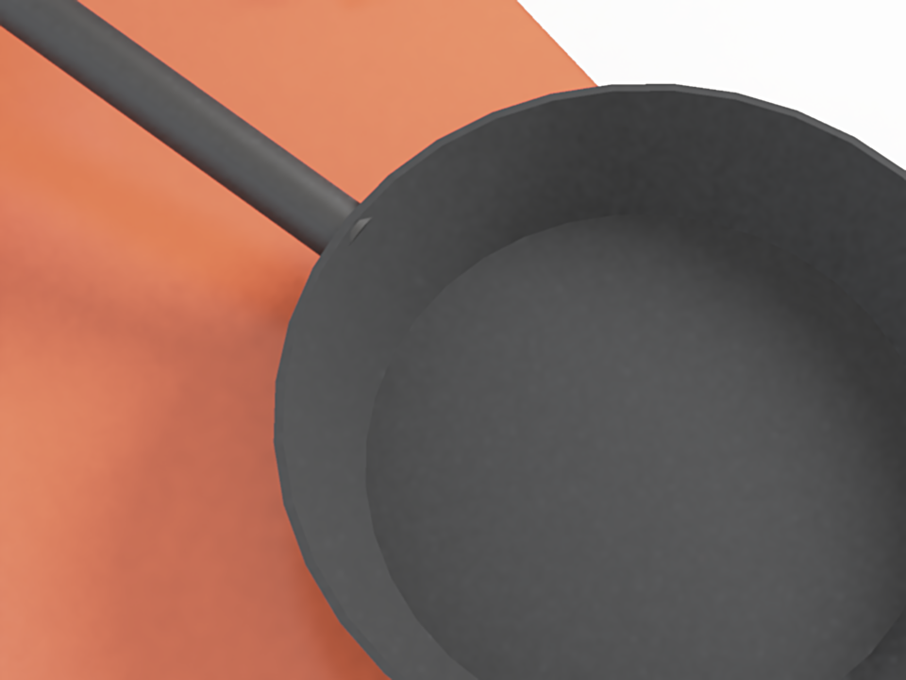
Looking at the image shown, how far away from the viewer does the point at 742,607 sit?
0.719 m

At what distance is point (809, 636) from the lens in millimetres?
715

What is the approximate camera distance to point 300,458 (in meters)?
0.707

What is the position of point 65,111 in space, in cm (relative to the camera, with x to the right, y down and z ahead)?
(-13.7, -8.1, 80.8)

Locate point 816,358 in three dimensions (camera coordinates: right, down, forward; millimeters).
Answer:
(121, 6, 759)

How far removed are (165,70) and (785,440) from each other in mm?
236

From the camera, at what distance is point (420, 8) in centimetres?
82.8

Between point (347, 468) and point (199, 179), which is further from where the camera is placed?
point (199, 179)

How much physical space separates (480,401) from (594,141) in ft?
0.316

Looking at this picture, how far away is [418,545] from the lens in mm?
729

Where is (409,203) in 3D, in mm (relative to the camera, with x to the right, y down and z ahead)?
(-14, -45, 749)

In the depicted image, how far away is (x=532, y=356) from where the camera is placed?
75.9 cm

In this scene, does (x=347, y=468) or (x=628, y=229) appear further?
(x=628, y=229)

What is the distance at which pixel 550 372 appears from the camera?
2.482 feet

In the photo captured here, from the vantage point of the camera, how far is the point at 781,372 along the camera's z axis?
75.6cm

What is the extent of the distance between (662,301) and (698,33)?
11.3 cm

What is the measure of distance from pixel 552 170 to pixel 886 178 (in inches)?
4.37

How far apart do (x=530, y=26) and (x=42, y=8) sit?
0.591ft

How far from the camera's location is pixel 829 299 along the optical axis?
2.522 ft

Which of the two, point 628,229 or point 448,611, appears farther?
point 628,229

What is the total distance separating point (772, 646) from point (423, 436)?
13.1 cm
